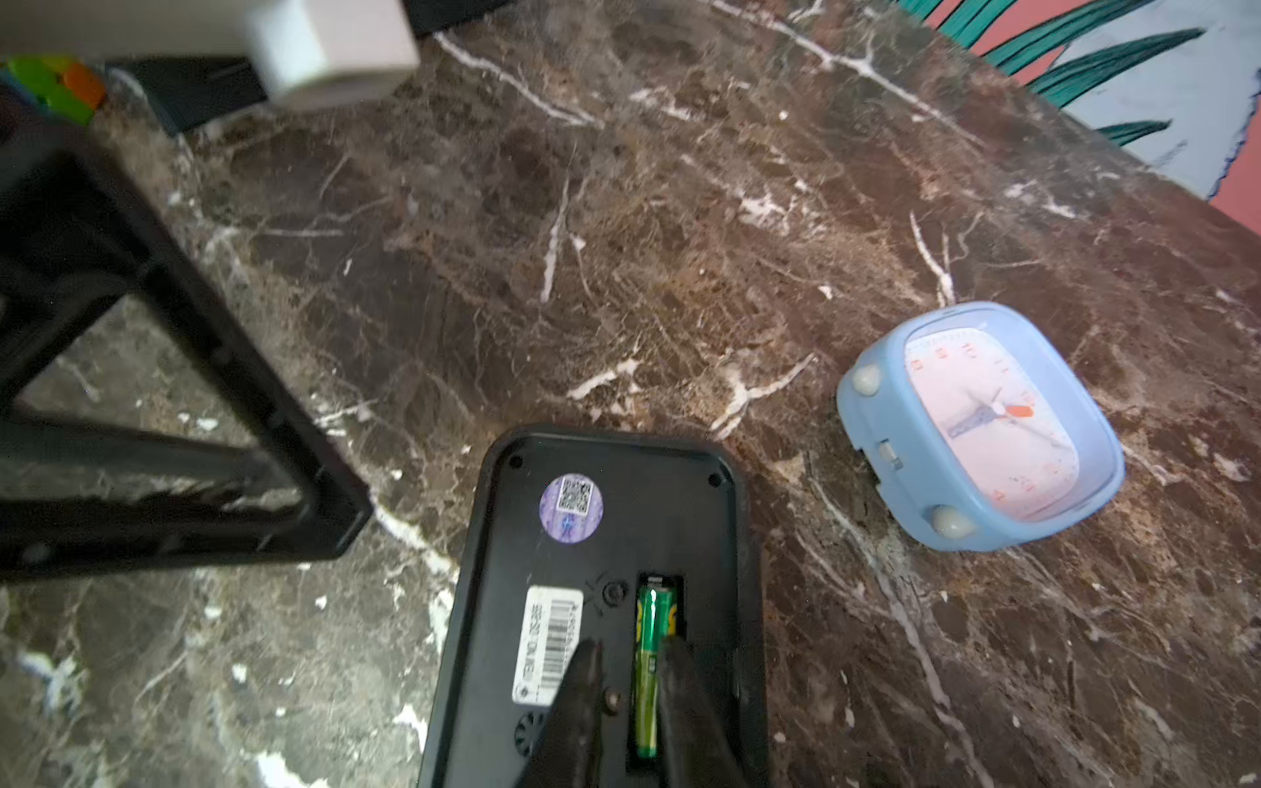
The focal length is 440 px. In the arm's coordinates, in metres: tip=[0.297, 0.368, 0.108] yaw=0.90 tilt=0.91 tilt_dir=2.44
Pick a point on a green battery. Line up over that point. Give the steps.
Green battery: pixel (651, 608)
Spot straight below the gripper: (620, 648)
Offset right in the image: about 0.011 m
Offset up in the image: about 0.011 m
Image right, in the arm's axes = (cos(yaw), sin(yaw)) = (cos(0.90), sin(0.90)) = (0.622, 0.783)
Image up, in the arm's axes = (-sin(yaw), cos(yaw)) = (-0.783, 0.622)
Move = offset right * image right + offset up * image up = 0.011 * (0.622, 0.783) + 0.011 * (-0.783, 0.622) = (-0.002, 0.015) m
Goal = tip + move = (0.297, 0.368) + (-0.002, 0.015) = (0.295, 0.383) m
Length of the move = sqrt((-0.002)^2 + 0.015^2) = 0.015 m
Lined up already (within 0.02 m)? 0.015 < 0.02, so yes
